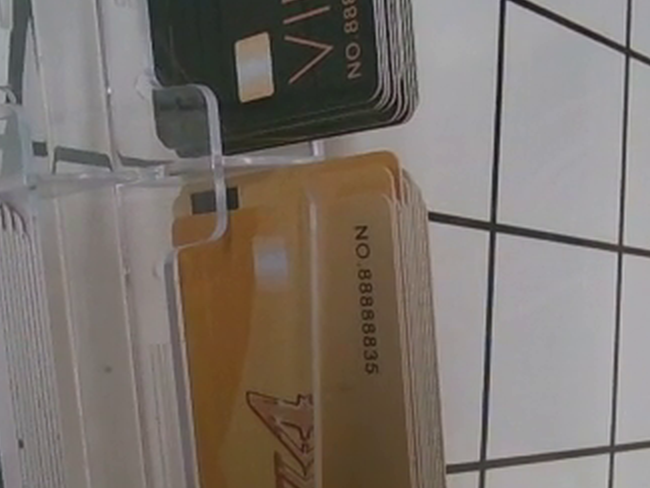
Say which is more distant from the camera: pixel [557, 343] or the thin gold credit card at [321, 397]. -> pixel [557, 343]
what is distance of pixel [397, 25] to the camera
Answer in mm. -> 127mm
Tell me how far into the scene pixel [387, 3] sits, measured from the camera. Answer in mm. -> 127mm
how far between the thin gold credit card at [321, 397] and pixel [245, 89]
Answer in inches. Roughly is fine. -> 2in
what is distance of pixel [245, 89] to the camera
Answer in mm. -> 143mm
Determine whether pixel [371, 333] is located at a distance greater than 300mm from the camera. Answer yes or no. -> no
